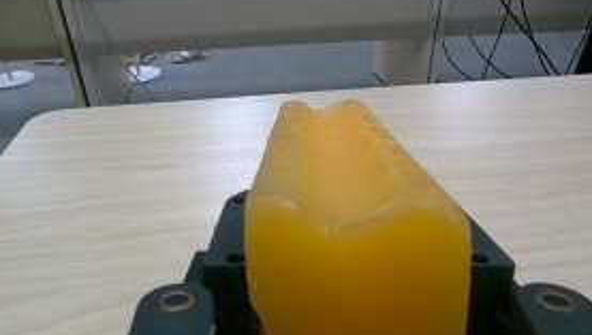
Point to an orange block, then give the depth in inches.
x=357, y=267, 2.4 inches

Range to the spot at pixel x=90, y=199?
That's 11.1 inches.

